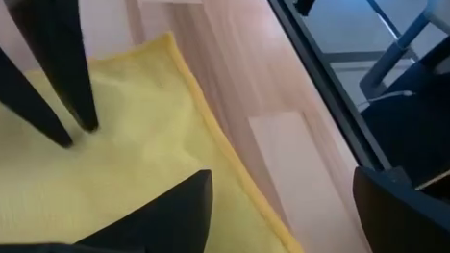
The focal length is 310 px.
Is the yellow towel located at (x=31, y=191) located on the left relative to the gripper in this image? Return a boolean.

true

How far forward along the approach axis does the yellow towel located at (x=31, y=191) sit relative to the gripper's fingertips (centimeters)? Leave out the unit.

1.4

